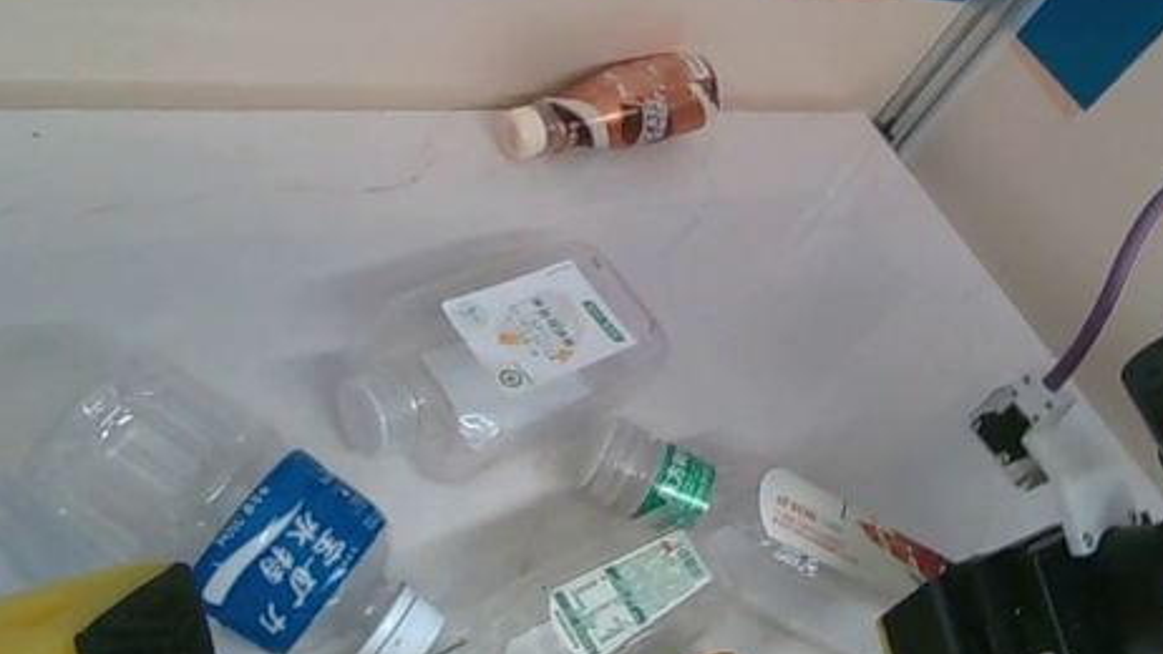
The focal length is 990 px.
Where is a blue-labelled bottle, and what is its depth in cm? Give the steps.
Position in the image: (288, 549)
Opposite edges: (68, 411), (430, 648)
Span in the image = sqrt((430 - 68)**2 + (648 - 411)**2) = 433 px
True span ~ 15.9 cm
Depth = focal length * true span / span in the image = 990 * 15.9 / 433 = 36.4 cm
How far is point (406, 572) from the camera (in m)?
0.430
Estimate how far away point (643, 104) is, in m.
0.668
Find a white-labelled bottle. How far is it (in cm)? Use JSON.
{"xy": [514, 348], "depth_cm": 47.6}
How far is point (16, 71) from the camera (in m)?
0.483
